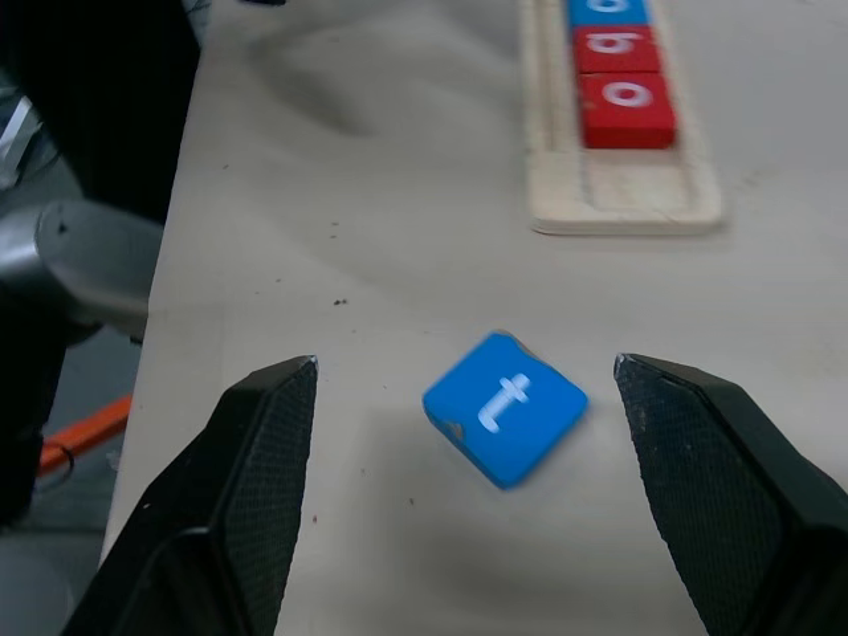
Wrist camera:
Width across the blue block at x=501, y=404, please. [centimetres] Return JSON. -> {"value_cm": 3.0}
